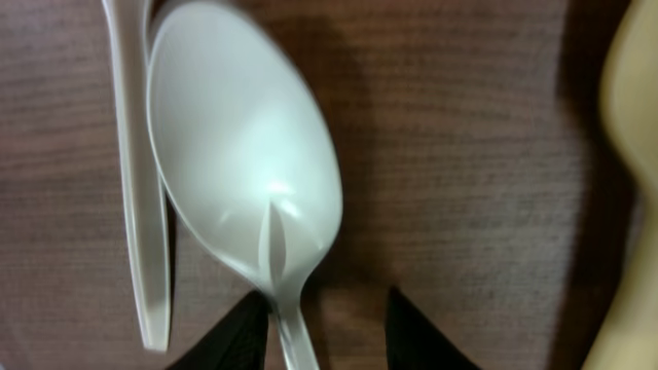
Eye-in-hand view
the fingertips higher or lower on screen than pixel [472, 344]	higher
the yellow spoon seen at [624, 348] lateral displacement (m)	right: 0.083
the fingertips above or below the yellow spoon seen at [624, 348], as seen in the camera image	above
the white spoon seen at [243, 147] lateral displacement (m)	left: 0.018
